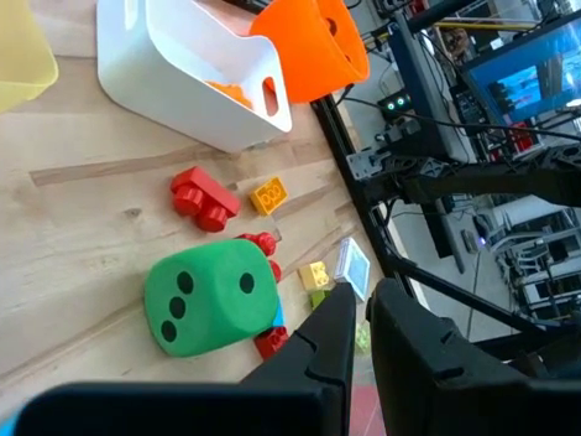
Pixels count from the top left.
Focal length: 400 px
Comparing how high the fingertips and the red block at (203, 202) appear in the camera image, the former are lower.
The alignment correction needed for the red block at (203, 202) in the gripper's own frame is 128 mm to the left and 56 mm down.
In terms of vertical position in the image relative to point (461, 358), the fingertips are further up.
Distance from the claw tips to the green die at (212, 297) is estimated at 202 mm.
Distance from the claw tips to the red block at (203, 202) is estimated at 311 mm.
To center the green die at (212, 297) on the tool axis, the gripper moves 91 mm to the left and 91 mm down.
